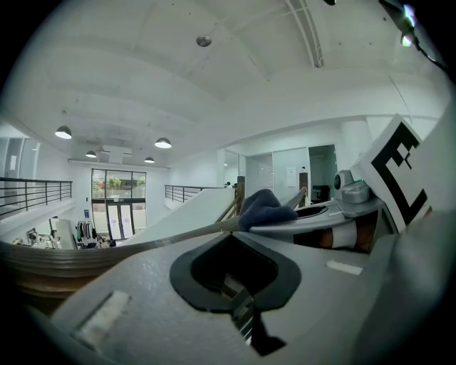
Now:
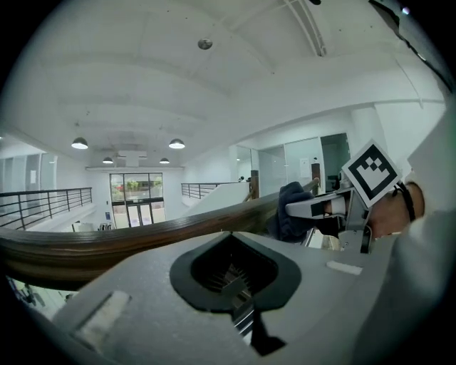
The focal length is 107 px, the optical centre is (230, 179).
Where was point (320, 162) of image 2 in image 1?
[308, 171]
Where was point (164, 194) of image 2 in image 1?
[146, 195]
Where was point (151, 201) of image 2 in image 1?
[132, 201]
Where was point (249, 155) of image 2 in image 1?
[236, 160]
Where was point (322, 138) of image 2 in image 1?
[310, 149]
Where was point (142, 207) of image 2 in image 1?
[122, 207]
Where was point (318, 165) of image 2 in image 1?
[306, 174]
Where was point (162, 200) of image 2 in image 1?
[144, 201]
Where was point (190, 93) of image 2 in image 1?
[183, 92]
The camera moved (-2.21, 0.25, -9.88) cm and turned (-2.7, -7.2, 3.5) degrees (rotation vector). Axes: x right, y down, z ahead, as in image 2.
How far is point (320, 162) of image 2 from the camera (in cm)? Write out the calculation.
In image 1: (308, 171)
Lens distortion: too large to triangulate
Depth by eye ~ 282.8 cm
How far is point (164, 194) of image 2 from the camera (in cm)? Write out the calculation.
In image 1: (146, 195)
Lens distortion: too large to triangulate
Depth by eye ~ 663.3 cm
